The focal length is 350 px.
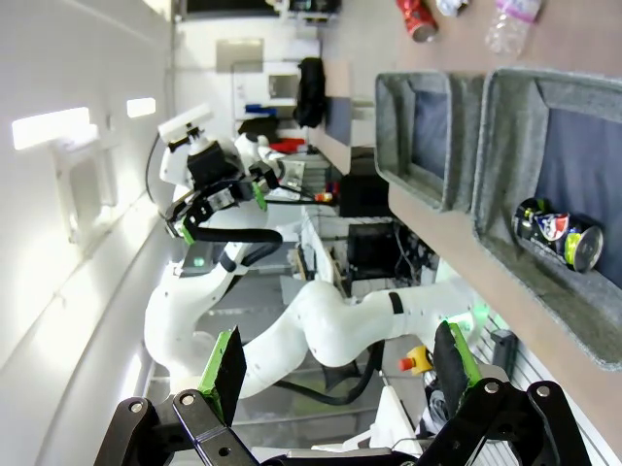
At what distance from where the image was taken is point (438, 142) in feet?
2.018

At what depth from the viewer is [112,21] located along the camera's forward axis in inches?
105.82

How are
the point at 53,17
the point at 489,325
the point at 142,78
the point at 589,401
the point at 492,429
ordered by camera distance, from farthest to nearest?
the point at 142,78
the point at 53,17
the point at 489,325
the point at 589,401
the point at 492,429

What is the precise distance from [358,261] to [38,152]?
8.154ft

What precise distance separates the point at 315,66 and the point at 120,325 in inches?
108.98

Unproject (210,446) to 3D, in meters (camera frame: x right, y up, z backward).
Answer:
(-0.030, -0.062, -0.093)

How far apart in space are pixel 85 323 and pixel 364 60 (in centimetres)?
350.3

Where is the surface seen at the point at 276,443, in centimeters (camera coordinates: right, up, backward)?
(-31.8, -195.1, -305.5)

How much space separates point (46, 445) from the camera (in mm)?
1474

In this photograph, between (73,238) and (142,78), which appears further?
(142,78)

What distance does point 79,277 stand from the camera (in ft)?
7.467

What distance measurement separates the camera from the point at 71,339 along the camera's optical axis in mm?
2048

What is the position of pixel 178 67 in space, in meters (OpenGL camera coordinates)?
(-2.128, 2.810, -5.075)

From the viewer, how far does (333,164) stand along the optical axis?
194.2cm

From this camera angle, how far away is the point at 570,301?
0.304 meters

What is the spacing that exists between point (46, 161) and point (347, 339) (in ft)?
7.569

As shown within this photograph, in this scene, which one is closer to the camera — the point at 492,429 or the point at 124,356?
the point at 492,429

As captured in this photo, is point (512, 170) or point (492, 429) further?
point (512, 170)

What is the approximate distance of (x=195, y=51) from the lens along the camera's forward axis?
5.053 m

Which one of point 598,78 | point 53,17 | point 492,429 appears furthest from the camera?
point 53,17

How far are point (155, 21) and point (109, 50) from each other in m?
1.774

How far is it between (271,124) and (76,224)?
370.6 centimetres

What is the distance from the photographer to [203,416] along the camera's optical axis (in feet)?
0.340
